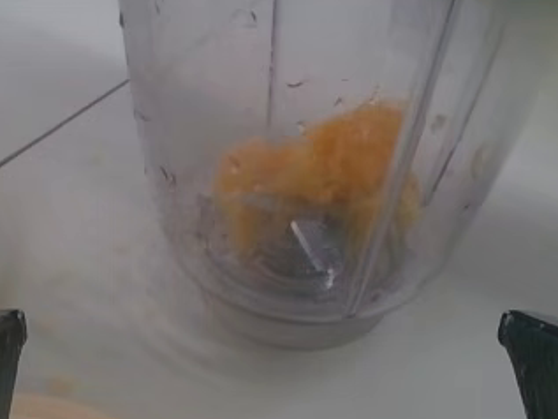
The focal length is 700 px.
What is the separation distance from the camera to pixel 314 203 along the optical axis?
19.7 centimetres

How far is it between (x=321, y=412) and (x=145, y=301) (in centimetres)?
7.4

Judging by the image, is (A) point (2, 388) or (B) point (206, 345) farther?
(B) point (206, 345)

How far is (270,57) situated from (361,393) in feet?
0.368

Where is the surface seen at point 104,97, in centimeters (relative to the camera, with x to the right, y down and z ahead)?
(-8.7, -5.5, 34.6)

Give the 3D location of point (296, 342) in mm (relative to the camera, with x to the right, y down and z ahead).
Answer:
(6, 45, 230)

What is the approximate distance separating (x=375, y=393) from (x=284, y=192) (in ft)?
0.242

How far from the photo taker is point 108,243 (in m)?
0.264

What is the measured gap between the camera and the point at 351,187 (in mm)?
196

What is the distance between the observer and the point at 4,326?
9.0 centimetres

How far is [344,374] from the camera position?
223 millimetres

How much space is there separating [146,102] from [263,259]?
2.30 inches

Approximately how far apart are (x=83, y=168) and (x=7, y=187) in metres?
0.033

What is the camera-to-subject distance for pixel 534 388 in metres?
0.096

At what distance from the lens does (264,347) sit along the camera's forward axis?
9.02 inches

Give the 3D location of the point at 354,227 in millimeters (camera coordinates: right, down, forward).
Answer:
(22, 6, 208)

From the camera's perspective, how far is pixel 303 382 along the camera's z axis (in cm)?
21.9

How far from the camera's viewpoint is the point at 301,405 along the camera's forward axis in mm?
212

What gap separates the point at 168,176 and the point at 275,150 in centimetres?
3.2
